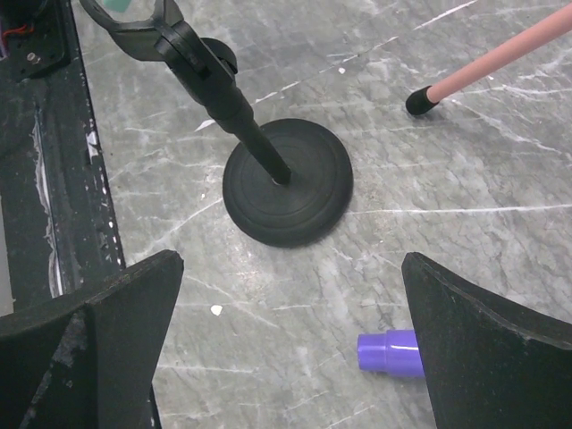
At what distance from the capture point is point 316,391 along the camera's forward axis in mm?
293

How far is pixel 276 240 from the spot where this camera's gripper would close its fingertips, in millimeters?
174

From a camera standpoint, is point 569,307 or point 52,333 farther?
point 569,307

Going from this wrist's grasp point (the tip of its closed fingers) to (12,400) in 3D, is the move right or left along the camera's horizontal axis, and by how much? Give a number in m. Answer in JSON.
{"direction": "left", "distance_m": 0.048}

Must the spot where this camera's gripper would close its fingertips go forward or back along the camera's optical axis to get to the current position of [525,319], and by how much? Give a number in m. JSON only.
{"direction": "back", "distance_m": 0.069}

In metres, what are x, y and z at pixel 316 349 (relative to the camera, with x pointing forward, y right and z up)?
(0.302, 0.024, -0.105)

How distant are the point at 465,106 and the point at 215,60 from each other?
0.23 m

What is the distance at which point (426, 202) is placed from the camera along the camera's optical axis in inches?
12.19

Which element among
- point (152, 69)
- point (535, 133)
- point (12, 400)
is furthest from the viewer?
point (152, 69)

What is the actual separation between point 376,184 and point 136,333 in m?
0.25

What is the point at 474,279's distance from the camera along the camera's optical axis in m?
0.29

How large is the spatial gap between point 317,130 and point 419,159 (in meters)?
0.09

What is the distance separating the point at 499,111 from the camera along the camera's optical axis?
0.31m

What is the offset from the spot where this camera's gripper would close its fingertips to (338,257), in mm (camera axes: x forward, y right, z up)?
(167, 42, -17)

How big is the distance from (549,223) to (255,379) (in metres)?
0.26

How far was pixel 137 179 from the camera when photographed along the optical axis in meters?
0.39

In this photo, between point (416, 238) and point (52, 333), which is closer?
point (52, 333)

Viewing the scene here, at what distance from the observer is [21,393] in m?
0.07

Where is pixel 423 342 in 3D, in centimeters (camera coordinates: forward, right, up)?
(12.3, 4.4, -4.1)

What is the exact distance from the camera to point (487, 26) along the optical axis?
0.34 metres

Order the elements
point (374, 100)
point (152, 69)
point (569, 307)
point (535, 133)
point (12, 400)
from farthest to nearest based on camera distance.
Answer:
point (152, 69) → point (374, 100) → point (535, 133) → point (569, 307) → point (12, 400)

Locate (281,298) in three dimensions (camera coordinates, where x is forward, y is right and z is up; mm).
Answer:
(319, -3, -68)

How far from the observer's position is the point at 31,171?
41.9 centimetres

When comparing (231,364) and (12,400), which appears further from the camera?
(231,364)

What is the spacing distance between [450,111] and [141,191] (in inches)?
11.56

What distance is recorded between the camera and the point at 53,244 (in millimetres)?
386

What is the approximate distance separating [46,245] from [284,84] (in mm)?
280
